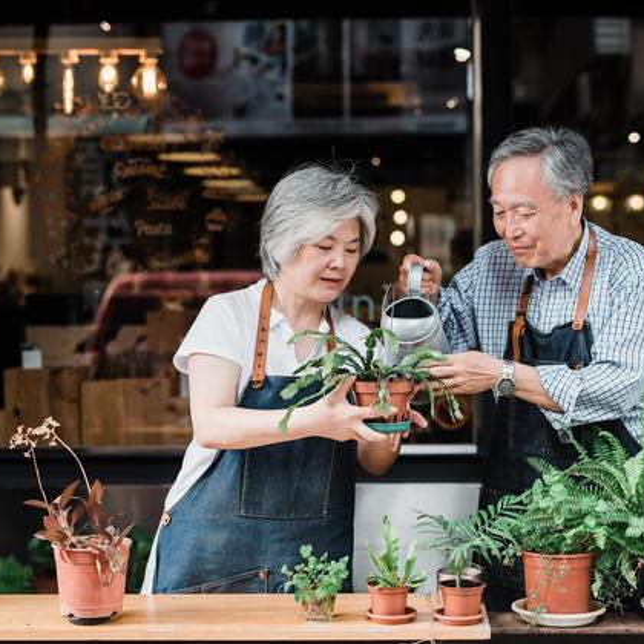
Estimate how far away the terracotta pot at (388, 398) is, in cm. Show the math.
Edges: (352, 388), (415, 388)
True size ≈ 12.2 cm
Apparent size = 415 − 352 = 63 px
Focal length ≈ 1200 px
Depth = focal length × true size ÷ apparent size = 1200 × 12.2 ÷ 63 = 232.4 cm
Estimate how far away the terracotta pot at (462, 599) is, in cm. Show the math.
Edges: (441, 599), (482, 599)
True size ≈ 7.8 cm
Apparent size = 482 − 441 = 41 px
Depth = focal length × true size ÷ apparent size = 1200 × 7.8 ÷ 41 = 228.3 cm
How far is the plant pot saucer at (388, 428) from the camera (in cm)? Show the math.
Edges: (365, 424), (411, 423)
True size ≈ 9.1 cm
Apparent size = √((411 − 365)² + (424 − 423)²) = 46 px
Depth = focal length × true size ÷ apparent size = 1200 × 9.1 ÷ 46 = 237.4 cm
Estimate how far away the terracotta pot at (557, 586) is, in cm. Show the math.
Edges: (524, 582), (592, 582)
True size ≈ 12.9 cm
Apparent size = 592 − 524 = 68 px
Depth = focal length × true size ÷ apparent size = 1200 × 12.9 ÷ 68 = 227.6 cm
